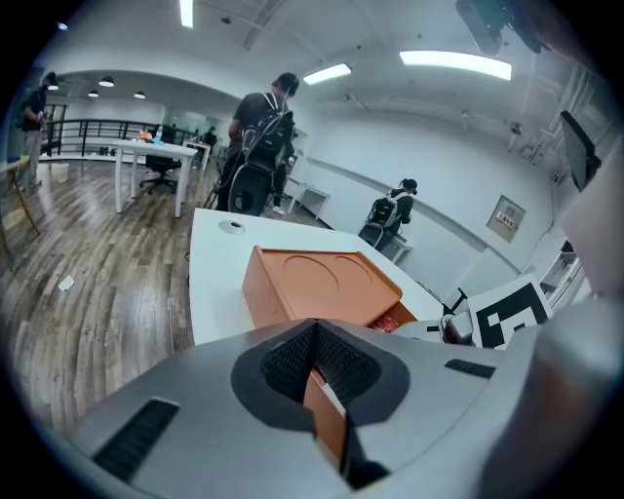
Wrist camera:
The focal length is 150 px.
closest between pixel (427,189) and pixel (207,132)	Pixel (427,189)
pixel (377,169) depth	2.70 m
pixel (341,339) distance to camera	0.08 m
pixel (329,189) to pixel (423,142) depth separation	1.71 m
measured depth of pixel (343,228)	3.39 m
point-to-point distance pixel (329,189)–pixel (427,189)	2.31 m
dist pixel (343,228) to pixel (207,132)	5.40 m
